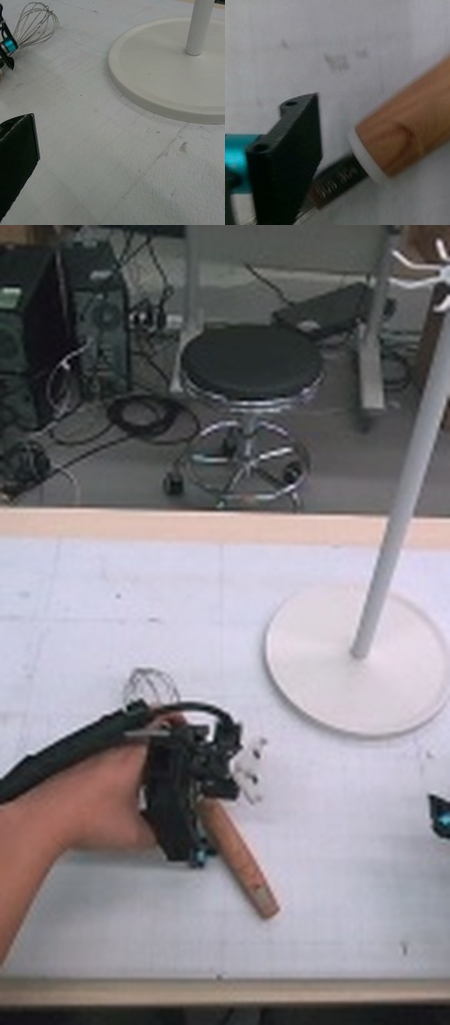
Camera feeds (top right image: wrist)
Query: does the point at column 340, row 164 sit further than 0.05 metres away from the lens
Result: Yes
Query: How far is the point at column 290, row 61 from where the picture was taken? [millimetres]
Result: 113 millimetres
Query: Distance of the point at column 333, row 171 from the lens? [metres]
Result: 0.085 metres
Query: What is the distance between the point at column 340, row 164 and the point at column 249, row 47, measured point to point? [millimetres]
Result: 58 millimetres
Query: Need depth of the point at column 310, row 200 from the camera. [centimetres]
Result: 8.7 centimetres
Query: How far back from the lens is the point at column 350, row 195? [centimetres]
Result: 10.9 centimetres
